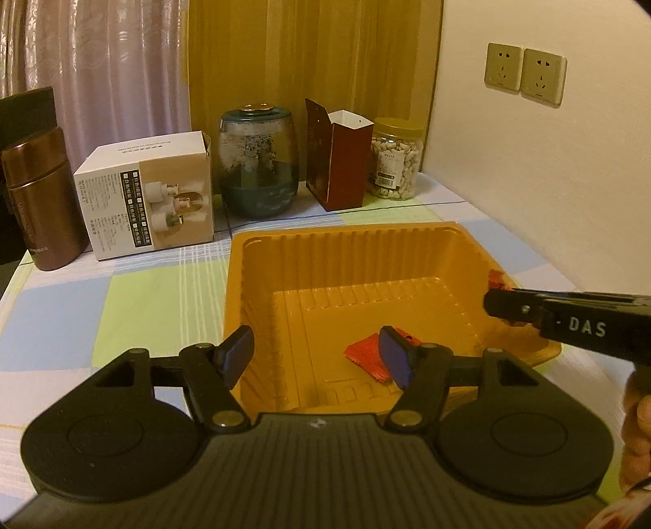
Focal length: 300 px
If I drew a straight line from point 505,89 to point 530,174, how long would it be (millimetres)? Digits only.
165
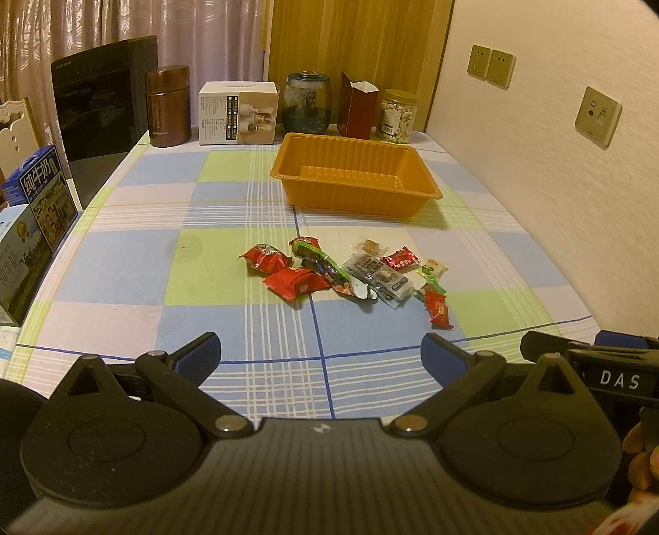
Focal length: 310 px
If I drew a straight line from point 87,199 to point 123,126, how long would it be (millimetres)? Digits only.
334
